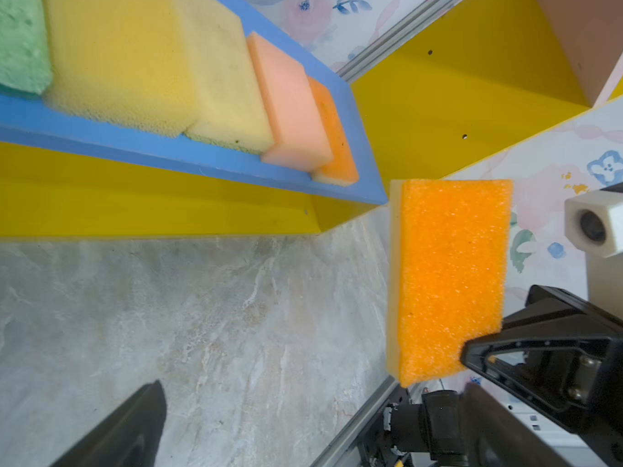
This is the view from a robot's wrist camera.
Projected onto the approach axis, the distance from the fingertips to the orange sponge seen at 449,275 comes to 3 inches.
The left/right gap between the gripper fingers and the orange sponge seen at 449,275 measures 3 inches right.
